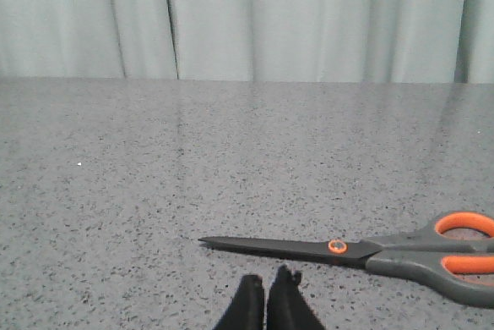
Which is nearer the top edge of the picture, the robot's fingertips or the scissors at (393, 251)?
the scissors at (393, 251)
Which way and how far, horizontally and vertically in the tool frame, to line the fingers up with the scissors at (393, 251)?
right: 7.3 cm, down: 4.6 cm
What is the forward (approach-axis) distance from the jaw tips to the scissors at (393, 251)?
approx. 11.0 cm
